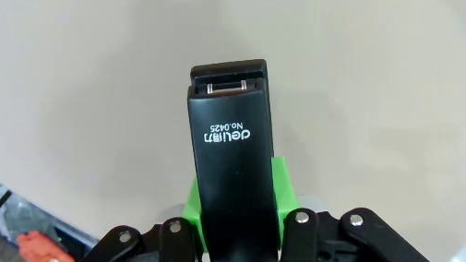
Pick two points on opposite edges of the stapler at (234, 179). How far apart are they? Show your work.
Actual size ~ 2.7 cm
Edge pixels: (197, 182), (273, 176)
Size in the image = sqrt((273 - 197)**2 + (182 - 176)**2) = 76 px
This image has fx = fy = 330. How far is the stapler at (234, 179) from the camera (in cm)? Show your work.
Distance from the camera = focal length * actual size / size in the image = 330 * 2.7 / 76 = 11.7 cm
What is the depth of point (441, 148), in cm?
26.2
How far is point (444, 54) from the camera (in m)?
0.233
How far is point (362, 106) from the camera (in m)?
0.244
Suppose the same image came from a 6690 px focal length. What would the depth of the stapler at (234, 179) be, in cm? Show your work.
Distance from the camera = focal length * actual size / size in the image = 6690 * 2.7 / 76 = 237.7 cm
